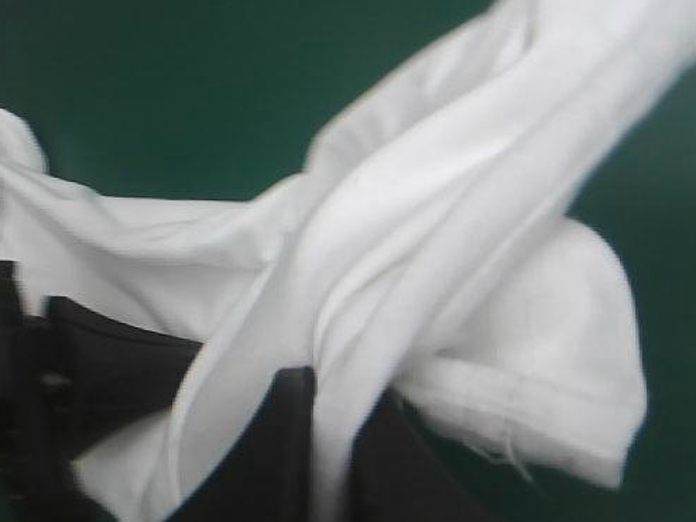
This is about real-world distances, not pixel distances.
Say how far the point at (684, 512) is from the point at (668, 504). Use a full sentence.
Answer: Measured point to point, the point at (684, 512) and the point at (668, 504) are 5 mm apart.
Could you estimate how far the point at (602, 175) is from the camera? Use a full sentence.
Answer: By my estimate, the point at (602, 175) is 258 mm from the camera.
Camera distance of the point at (4, 368)? Use a full sentence.
Answer: The point at (4, 368) has a depth from the camera of 227 mm.
Not the pixel distance, the real one: how far is the point at (120, 54) from the point at (355, 469)? Use a full sentence.
Answer: Measured point to point, the point at (120, 54) and the point at (355, 469) are 374 mm apart.
what is distance of the point at (263, 174) to the camera
Tell me briefly.
Answer: The point at (263, 174) is at a depth of 335 mm.
Judging from the image, how far is the point at (4, 368) from the point at (602, 175)? Use a full sentence.
Answer: The Euclidean distance from the point at (4, 368) to the point at (602, 175) measures 217 mm.
Is the point at (355, 469) less than 40 mm away from where the picture was taken? Write 1 for yes and 0 for no.
Answer: 0
distance camera the point at (668, 504)
Use a full sentence.
Answer: In camera coordinates, the point at (668, 504) has a depth of 233 mm.
